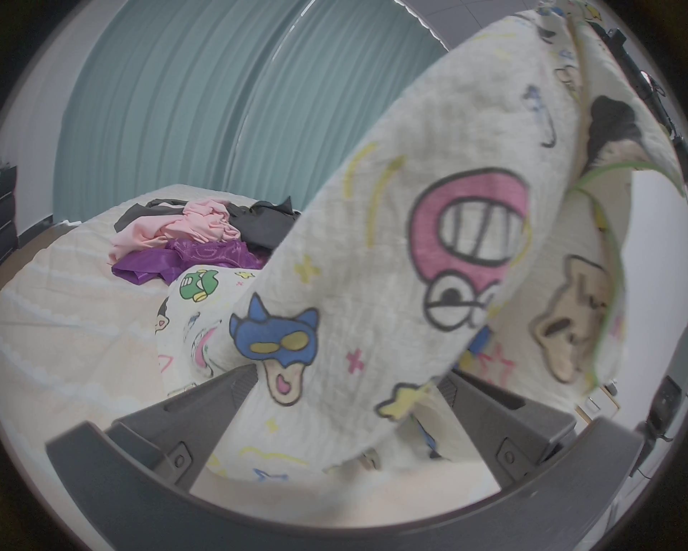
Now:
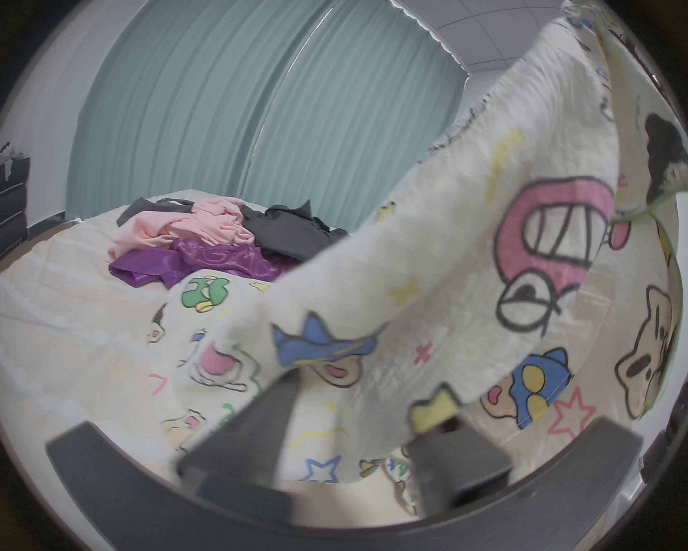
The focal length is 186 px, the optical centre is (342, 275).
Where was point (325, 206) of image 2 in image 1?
[311, 196]
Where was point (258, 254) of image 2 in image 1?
[244, 248]
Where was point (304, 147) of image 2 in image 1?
[288, 137]
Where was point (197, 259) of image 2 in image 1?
[191, 256]
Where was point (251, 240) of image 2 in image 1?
[237, 236]
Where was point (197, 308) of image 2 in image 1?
[194, 298]
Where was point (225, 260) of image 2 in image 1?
[216, 255]
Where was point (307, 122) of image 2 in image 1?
[291, 112]
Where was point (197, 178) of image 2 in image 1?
[183, 172]
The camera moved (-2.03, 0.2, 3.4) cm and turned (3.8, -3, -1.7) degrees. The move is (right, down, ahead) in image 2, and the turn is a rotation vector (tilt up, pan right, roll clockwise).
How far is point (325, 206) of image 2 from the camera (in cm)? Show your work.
Match in image 1: (311, 196)
Lens distortion: small
With the camera's turn undone = (311, 196) rotated by (-3.8, 3, 1.7) degrees = (324, 210)
Shift in y = 210 - 206 = 4 px, too small to triangulate
Depth ~ 149.1 cm
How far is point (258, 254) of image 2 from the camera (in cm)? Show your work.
Match in image 1: (244, 248)
Lens distortion: too large to triangulate
Depth ~ 26.2 cm
